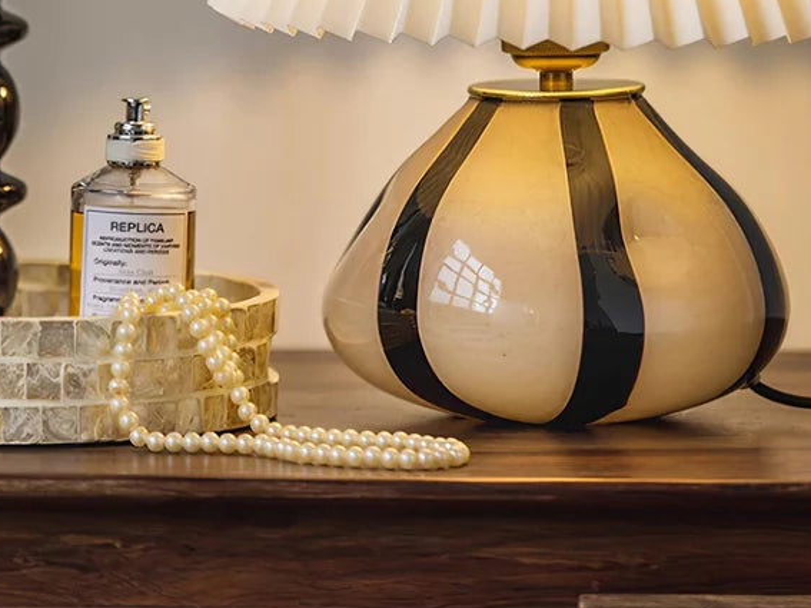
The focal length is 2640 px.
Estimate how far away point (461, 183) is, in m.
1.204
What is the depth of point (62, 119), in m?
1.457
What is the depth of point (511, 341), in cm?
116.5
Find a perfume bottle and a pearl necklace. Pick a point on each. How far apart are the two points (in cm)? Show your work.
Perfume bottle: at (128, 219), depth ~ 123.2 cm
Pearl necklace: at (259, 425), depth ~ 118.6 cm
Offset across the image ~ 10.8 cm
Depth offset = 123.2 - 118.6 = 4.6 cm
Distance = sqrt(offset across the image**2 + depth offset**2) = sqrt(10.8**2 + 4.6**2) = 11.7 cm
